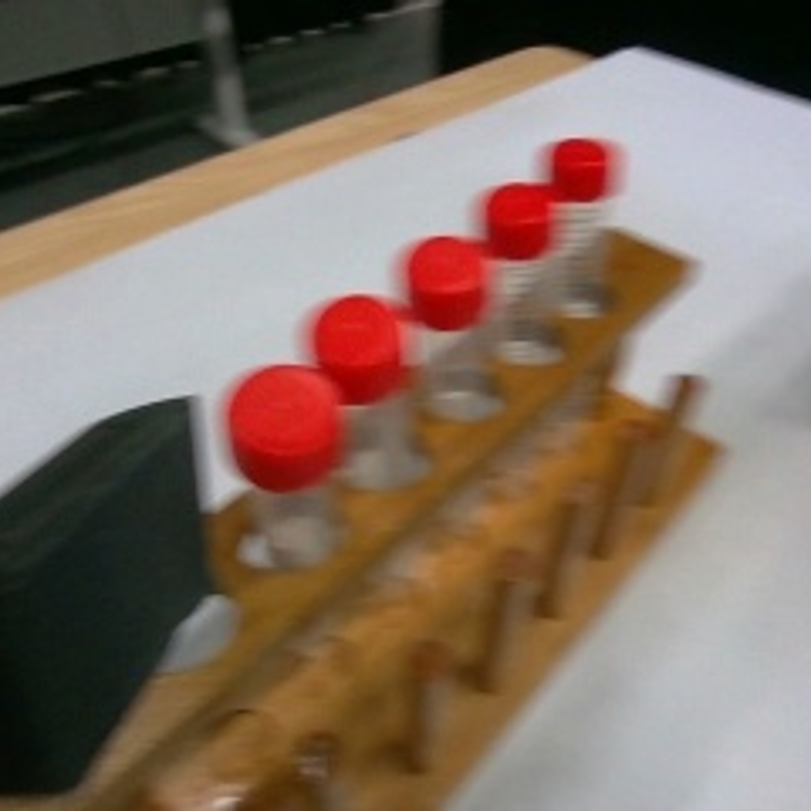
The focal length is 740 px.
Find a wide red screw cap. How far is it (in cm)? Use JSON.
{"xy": [582, 160], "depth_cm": 19.8}
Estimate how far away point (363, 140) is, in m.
0.542
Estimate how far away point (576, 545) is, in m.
0.202
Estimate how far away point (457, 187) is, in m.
0.458
